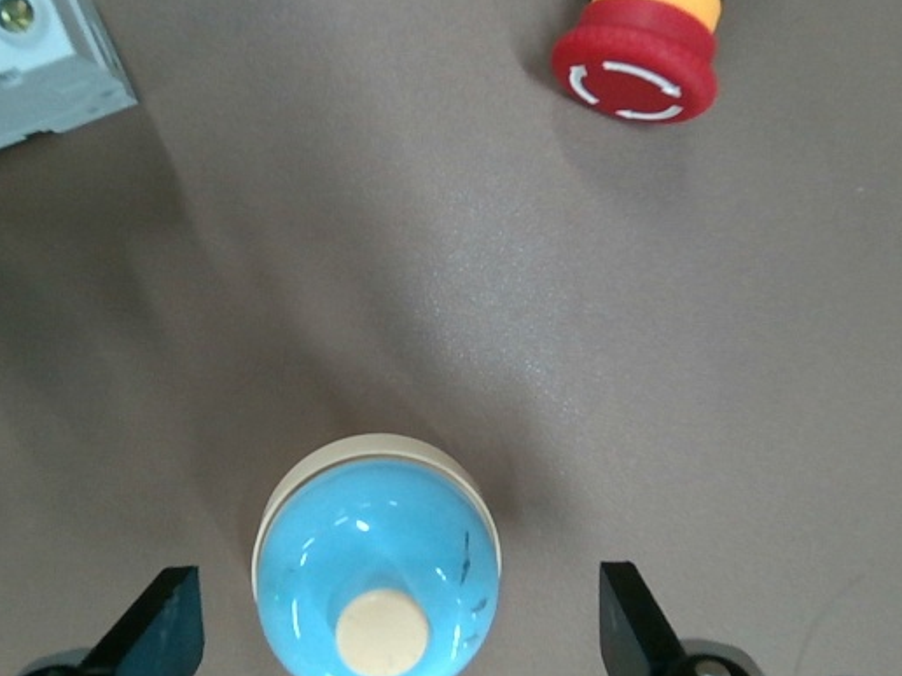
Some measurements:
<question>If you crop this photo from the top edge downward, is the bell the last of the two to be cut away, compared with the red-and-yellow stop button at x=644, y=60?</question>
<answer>yes</answer>
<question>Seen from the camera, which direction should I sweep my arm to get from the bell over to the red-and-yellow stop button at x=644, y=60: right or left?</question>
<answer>right</answer>
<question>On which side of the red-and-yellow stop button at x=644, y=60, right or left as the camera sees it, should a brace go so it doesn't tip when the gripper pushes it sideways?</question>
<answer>right</answer>
